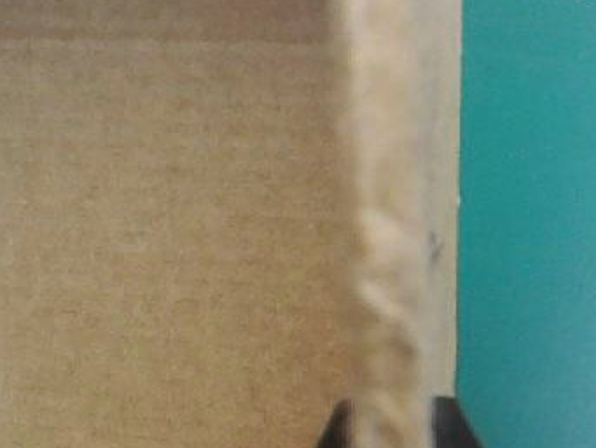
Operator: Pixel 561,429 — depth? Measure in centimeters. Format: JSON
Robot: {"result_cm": 39.6}
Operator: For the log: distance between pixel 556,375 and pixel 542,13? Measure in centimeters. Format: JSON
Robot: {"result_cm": 23.9}
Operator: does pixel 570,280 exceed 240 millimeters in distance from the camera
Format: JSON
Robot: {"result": true}
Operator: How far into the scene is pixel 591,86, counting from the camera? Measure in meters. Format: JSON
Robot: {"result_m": 0.483}
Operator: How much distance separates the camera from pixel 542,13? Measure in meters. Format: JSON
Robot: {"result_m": 0.529}
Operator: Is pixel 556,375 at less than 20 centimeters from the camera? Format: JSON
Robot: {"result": false}
